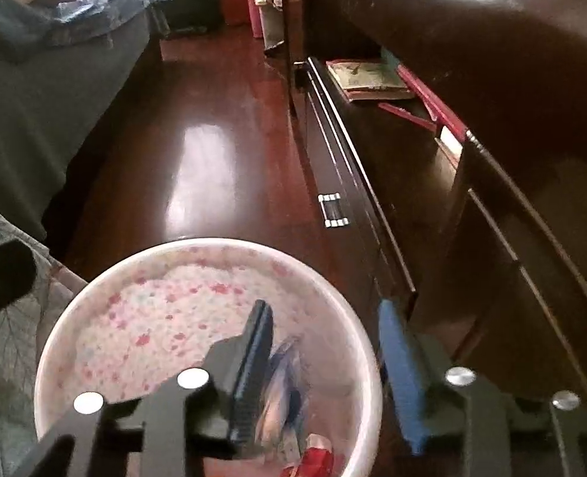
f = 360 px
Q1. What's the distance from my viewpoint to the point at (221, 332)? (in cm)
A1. 34 cm

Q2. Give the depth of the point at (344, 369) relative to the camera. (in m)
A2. 0.21 m

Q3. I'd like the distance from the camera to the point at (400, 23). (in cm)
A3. 21 cm

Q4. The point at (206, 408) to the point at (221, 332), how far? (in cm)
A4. 27 cm

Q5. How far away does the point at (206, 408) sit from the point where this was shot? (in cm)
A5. 7 cm

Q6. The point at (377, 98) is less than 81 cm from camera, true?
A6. yes

